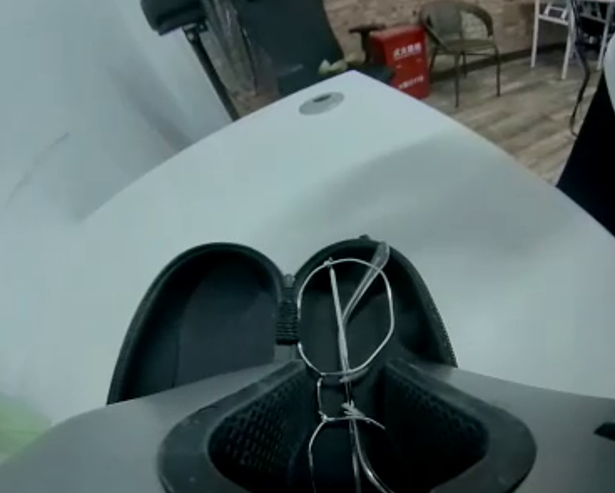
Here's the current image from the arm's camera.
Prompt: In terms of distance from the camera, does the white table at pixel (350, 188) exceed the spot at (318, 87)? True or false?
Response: False.

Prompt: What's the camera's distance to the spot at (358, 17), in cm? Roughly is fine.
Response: About 130 cm.

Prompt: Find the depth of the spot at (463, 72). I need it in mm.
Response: About 1546 mm.

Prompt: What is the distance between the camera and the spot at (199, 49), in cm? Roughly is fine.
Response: About 71 cm.

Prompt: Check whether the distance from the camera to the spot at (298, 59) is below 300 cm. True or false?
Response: True.

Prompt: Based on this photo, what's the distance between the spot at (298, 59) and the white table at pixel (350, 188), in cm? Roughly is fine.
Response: About 147 cm.

